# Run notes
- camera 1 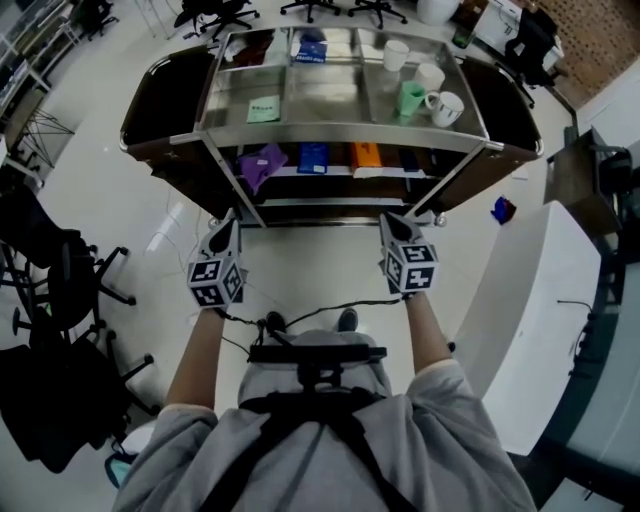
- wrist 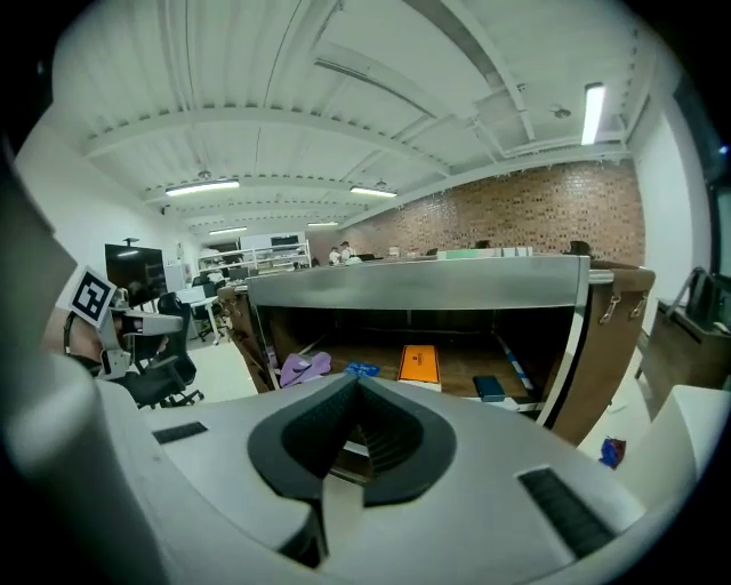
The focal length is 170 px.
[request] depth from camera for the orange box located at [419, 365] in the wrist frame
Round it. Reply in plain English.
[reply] From where the picture was taken, the orange box located at [419, 365] in the wrist frame is about 0.4 m away.
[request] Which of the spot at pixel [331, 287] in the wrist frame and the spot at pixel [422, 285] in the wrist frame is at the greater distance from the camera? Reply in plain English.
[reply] Of the spot at pixel [331, 287] in the wrist frame and the spot at pixel [422, 285] in the wrist frame, the one farther from the camera is the spot at pixel [331, 287] in the wrist frame.
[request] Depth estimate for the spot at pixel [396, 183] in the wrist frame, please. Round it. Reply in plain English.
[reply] The spot at pixel [396, 183] in the wrist frame lies at roughly 3.7 m from the camera.
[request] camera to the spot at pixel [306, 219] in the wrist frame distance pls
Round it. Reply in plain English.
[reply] The spot at pixel [306, 219] in the wrist frame has a depth from the camera of 4.5 m.
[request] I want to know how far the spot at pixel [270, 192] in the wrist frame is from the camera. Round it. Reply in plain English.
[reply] The camera sees the spot at pixel [270, 192] in the wrist frame at a depth of 3.2 m.
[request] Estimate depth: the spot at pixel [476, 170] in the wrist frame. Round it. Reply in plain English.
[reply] From where the picture was taken, the spot at pixel [476, 170] in the wrist frame is about 2.6 m away.
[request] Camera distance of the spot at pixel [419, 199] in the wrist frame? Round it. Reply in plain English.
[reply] From where the picture was taken, the spot at pixel [419, 199] in the wrist frame is about 3.7 m away.
